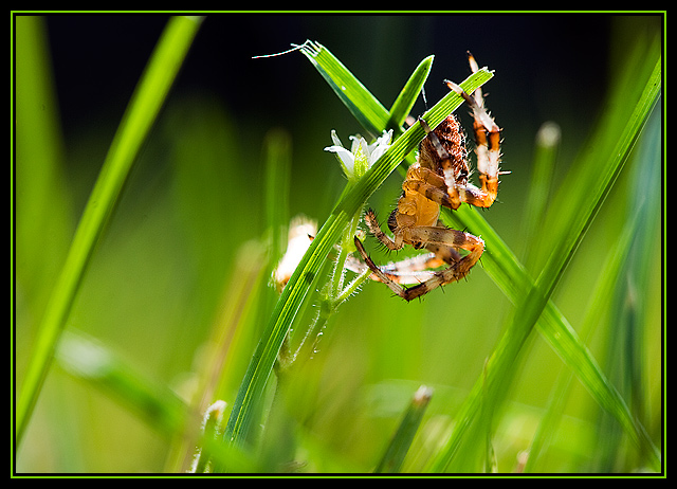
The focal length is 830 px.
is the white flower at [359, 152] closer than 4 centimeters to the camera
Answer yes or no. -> No.
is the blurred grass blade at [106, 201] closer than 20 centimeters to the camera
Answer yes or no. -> Yes.
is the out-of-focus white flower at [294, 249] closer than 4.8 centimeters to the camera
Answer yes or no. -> No.
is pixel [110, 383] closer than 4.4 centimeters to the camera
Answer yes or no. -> No.
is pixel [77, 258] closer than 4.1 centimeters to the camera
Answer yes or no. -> No.
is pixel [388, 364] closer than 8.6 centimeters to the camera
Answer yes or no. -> No.
